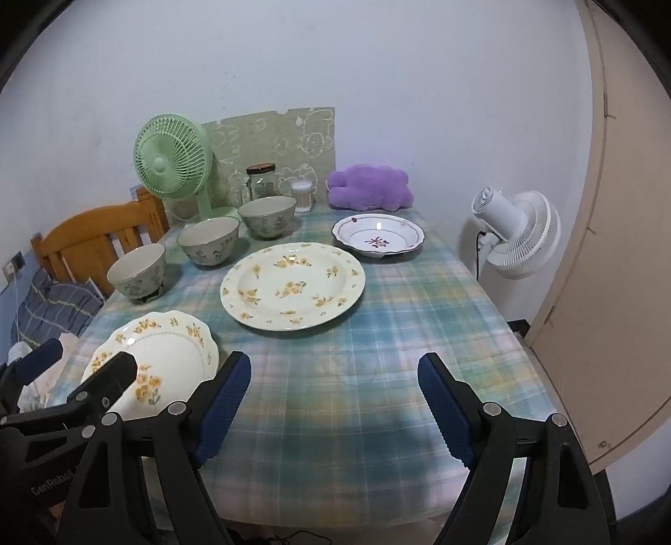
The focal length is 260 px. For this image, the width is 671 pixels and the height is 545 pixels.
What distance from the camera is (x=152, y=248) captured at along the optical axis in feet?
1.313

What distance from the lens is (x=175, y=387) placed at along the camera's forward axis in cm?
24.1

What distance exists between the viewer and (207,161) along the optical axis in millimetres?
453

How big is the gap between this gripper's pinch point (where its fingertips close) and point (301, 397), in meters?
0.144

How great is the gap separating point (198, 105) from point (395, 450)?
2.771 feet

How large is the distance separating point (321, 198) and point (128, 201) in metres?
0.668

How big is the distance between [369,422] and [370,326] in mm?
131

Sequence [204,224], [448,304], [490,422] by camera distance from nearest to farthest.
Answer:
[490,422] → [448,304] → [204,224]

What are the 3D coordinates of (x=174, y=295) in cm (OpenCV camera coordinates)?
(-27.7, 1.4, 38.9)

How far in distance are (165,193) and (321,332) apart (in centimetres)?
48.8

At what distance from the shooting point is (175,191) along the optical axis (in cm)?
47.2

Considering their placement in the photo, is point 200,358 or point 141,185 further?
point 141,185

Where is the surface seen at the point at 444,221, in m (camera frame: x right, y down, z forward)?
(0.367, -0.218, 0.782)

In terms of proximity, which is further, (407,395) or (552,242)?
(552,242)

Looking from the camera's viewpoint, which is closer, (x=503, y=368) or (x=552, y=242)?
(x=503, y=368)

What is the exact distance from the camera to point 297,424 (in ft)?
0.728

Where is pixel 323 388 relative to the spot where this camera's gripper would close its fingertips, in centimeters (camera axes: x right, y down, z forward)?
(-1.1, 6.9, 12.5)

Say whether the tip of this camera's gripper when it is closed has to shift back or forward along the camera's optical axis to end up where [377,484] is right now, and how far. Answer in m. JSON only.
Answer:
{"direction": "forward", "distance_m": 0.040}

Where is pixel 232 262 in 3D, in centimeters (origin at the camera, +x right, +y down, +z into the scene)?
(-19.1, -4.7, 46.5)

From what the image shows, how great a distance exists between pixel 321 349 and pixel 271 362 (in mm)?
61

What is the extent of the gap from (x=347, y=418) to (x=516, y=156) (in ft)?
3.054

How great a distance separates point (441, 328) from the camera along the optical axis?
315mm

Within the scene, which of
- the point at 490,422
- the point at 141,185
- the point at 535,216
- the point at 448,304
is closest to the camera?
the point at 490,422

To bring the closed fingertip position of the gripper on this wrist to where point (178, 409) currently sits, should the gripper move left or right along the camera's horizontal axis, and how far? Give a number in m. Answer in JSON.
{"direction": "left", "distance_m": 0.053}

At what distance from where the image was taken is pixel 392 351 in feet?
0.955

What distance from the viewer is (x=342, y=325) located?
329mm

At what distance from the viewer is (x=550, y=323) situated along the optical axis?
0.928 metres
